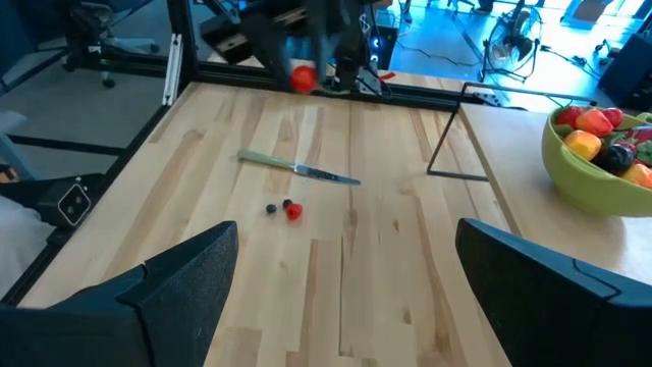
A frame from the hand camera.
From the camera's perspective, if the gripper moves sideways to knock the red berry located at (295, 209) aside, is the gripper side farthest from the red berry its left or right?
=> right
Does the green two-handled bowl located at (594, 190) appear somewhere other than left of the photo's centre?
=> yes
